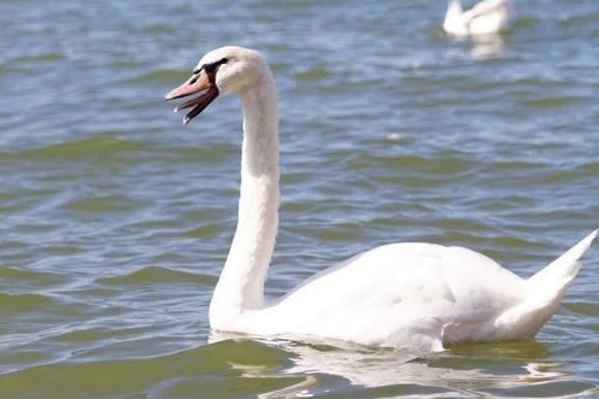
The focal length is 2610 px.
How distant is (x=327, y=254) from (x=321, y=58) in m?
12.4

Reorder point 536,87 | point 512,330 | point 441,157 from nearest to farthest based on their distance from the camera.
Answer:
1. point 512,330
2. point 441,157
3. point 536,87

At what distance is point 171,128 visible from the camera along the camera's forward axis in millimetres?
23878

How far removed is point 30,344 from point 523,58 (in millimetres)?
16716

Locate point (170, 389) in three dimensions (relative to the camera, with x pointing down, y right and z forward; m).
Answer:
(0.89, -0.60, 12.21)

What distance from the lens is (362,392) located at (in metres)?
11.6

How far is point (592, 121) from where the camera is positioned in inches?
934

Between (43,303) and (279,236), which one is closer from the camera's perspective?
(43,303)

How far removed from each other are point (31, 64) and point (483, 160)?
30.3 ft

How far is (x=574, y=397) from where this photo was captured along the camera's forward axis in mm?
11379

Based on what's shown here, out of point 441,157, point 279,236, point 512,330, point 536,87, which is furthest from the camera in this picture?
point 536,87

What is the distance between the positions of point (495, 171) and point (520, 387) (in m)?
9.15

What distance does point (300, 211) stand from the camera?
62.2 ft

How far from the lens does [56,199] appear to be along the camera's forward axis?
19.8 meters

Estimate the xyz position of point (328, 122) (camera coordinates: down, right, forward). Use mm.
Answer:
(-715, 268, 24190)

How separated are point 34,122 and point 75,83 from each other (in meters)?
3.35

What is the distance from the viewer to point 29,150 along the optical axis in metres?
22.3

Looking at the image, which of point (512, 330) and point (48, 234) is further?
point (48, 234)

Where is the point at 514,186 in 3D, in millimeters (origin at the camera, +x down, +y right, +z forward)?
(-102, 1654, 20124)

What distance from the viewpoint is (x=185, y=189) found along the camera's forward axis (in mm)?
20235

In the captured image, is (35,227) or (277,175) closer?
(277,175)

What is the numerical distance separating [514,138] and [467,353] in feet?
33.1

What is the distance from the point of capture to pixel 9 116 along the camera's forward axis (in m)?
24.8
